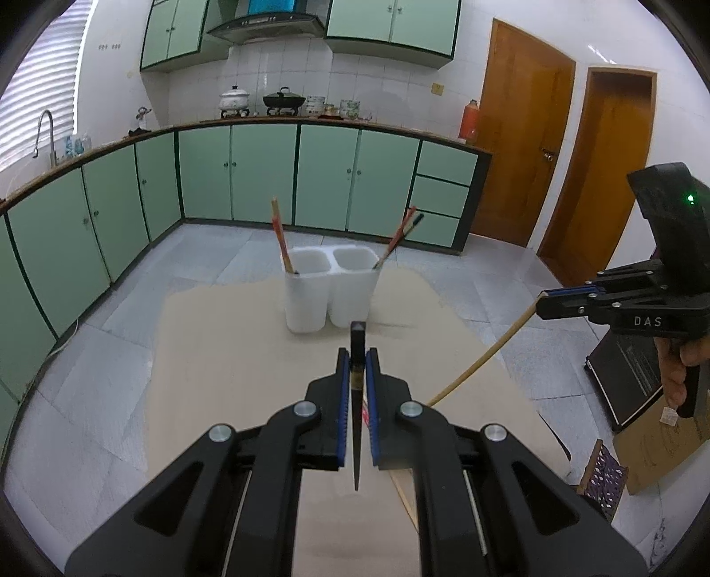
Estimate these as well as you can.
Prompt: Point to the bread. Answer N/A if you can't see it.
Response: N/A

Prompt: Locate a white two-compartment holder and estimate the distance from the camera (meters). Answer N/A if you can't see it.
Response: (306, 306), 0.41 meters

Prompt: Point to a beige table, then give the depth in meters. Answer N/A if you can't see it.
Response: (231, 355), 0.38 meters

